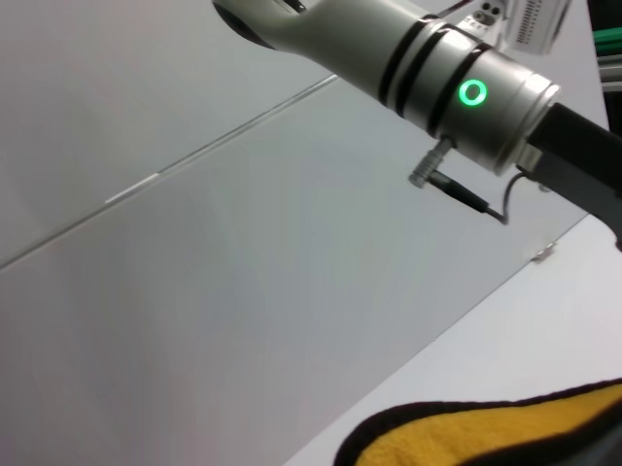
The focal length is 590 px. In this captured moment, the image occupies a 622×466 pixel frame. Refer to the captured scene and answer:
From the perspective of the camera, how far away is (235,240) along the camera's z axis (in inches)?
22.67

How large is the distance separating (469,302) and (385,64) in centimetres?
54.9

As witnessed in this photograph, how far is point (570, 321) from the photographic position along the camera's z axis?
0.73 meters

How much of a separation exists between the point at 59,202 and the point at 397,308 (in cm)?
40.9

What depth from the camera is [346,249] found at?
654 millimetres

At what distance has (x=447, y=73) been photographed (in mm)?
290

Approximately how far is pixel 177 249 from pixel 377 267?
24.6cm

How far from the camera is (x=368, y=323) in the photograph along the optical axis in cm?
70.4

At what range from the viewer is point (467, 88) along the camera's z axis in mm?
287

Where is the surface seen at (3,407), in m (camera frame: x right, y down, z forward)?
(-0.265, 0.146, 0.501)

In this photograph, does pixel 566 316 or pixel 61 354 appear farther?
pixel 566 316

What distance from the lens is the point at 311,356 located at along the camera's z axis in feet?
2.20

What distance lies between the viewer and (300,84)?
0.57 m

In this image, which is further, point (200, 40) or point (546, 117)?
point (200, 40)

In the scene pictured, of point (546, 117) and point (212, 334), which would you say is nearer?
point (546, 117)

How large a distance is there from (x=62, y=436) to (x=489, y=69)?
0.48 meters

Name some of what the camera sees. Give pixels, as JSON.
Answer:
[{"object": "green ring light", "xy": [474, 92]}]

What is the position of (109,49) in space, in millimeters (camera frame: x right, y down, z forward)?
(-164, -146, 468)
